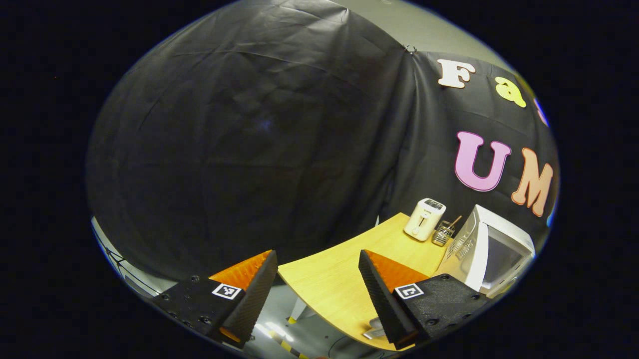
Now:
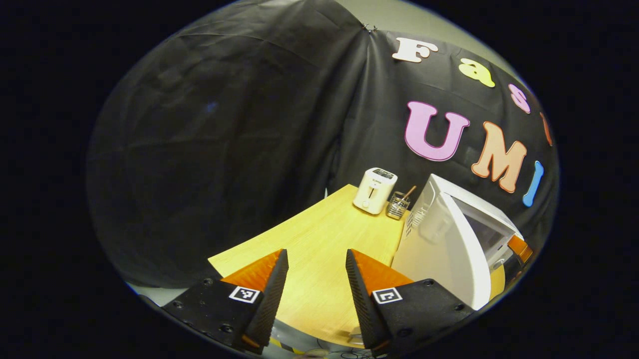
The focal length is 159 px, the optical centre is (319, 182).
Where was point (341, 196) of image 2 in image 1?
[393, 223]
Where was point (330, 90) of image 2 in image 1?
[387, 122]
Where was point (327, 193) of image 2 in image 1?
[379, 220]
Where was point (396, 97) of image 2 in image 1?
[446, 128]
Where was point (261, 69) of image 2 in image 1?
[329, 103]
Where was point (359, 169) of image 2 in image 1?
[412, 199]
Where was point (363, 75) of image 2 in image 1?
[414, 104]
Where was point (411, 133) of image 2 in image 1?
[460, 165]
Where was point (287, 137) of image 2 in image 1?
[351, 167]
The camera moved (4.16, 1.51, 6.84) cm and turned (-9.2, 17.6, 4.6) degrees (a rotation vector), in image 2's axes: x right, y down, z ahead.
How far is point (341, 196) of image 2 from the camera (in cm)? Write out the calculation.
In image 1: (393, 223)
Lens distortion: too large to triangulate
Depth by eye ≈ 66.6 cm
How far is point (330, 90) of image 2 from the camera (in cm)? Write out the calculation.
In image 1: (387, 122)
Lens distortion: too large to triangulate
Depth by eye ≈ 63.1 cm
